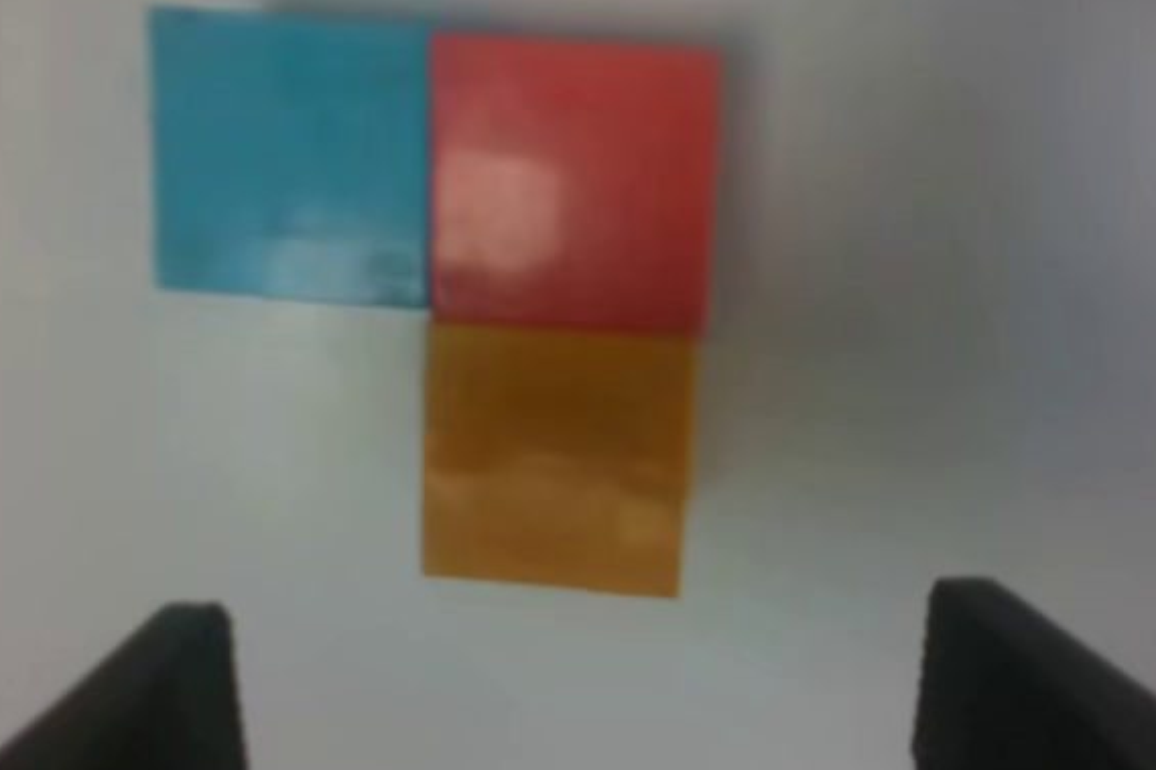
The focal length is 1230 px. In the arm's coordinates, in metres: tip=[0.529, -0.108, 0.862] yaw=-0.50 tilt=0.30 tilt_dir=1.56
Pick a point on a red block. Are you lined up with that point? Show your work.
Red block: at (571, 185)
Spot straight below the gripper: (592, 478)
Error right in the image: about -0.003 m
Error up in the image: about 0.044 m
Image right, in the arm's axes = (cos(yaw), sin(yaw)) = (cos(-0.50), sin(-0.50)) = (0.878, -0.479)
Image up, in the arm's axes = (-sin(yaw), cos(yaw)) = (0.479, 0.878)
Move = error right * image right + error up * image up = -0.003 * (0.878, -0.479) + 0.044 * (0.479, 0.878) = (0.018, 0.040) m
Goal = tip + move = (0.529, -0.108) + (0.018, 0.040) = (0.547, -0.068) m
Distance to move = sqrt(0.018^2 + 0.040^2) = 0.044 m
Lined up (within 0.02 m)? 0.044 >= 0.02, so no
